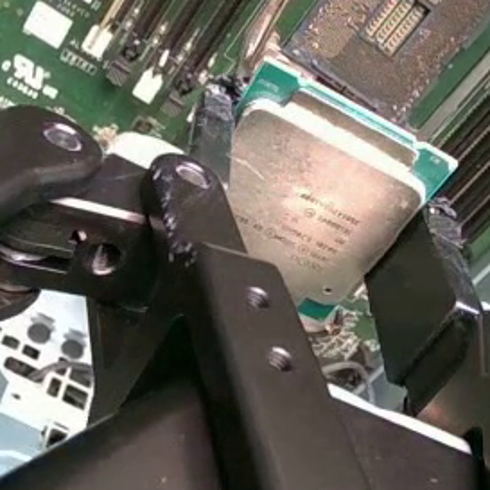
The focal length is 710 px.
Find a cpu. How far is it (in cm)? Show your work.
Pixel: (327, 200)
Edge pixels: (231, 147), (391, 243)
Apparent size = sqrt((391 - 231)^2 + (243 - 147)^2) = 187 px
Real size: about 4.0 cm
Depth = focal length * real size / apparent size = 710 * 4.0 / 187 = 15.2 cm
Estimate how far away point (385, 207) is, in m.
0.146
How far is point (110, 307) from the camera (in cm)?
11.5
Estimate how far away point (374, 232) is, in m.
0.150
